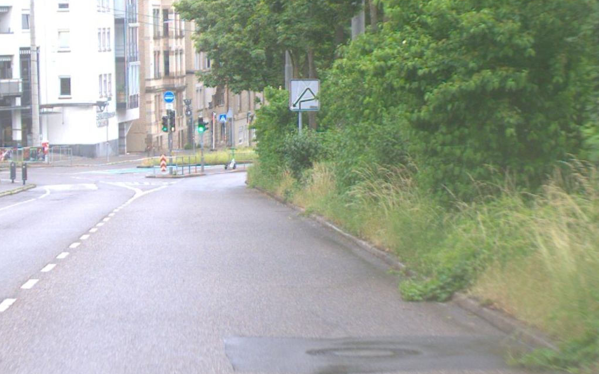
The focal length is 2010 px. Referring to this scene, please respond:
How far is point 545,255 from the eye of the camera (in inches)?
686

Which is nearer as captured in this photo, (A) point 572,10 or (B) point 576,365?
(B) point 576,365

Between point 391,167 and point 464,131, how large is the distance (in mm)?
7397

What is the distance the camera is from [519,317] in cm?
1654

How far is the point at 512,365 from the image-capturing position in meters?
13.7

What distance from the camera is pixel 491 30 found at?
22031 mm

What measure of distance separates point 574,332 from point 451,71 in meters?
8.68

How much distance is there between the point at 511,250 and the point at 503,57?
14.9 ft

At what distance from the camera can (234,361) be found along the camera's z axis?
14.2m

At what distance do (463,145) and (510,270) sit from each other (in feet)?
17.2

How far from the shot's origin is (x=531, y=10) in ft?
74.7

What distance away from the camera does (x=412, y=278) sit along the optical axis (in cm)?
2222

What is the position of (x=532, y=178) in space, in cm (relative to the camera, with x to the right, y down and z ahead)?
(263, -9, 2301)

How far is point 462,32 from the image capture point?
2370cm

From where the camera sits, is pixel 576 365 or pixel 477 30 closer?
pixel 576 365

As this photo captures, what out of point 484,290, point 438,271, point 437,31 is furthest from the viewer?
point 437,31

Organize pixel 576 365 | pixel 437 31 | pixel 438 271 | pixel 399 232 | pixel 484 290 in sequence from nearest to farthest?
pixel 576 365
pixel 484 290
pixel 438 271
pixel 437 31
pixel 399 232

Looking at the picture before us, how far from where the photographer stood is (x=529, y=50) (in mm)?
22201

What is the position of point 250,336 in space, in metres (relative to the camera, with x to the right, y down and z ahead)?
(-0.39, 1.17, 15.85)

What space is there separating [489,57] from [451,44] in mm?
447

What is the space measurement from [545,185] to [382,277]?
2.12 m

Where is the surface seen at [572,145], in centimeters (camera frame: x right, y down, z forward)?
(308, -47, 2297)

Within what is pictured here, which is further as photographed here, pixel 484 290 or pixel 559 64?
pixel 559 64
